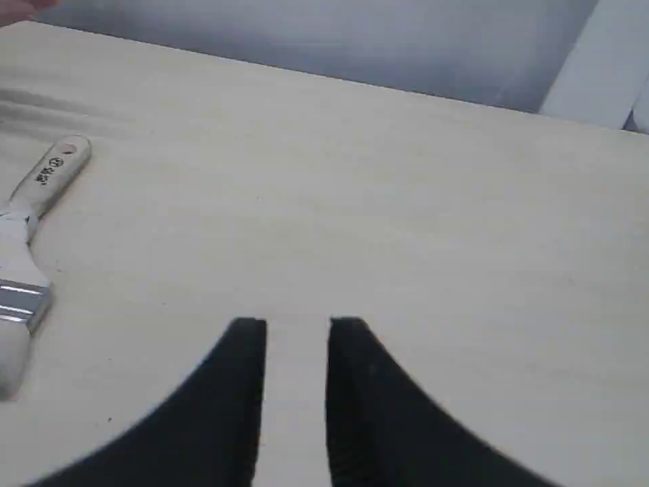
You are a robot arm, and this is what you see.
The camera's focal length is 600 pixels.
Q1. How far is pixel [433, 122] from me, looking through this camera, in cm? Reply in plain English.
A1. The z-distance from the camera to pixel [433, 122] is 62.6 cm.

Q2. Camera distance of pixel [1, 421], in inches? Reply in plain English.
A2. Pixel [1, 421] has a depth from the camera of 10.5 in.

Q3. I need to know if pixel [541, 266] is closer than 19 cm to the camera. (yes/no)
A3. no

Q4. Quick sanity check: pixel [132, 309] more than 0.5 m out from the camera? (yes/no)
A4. no

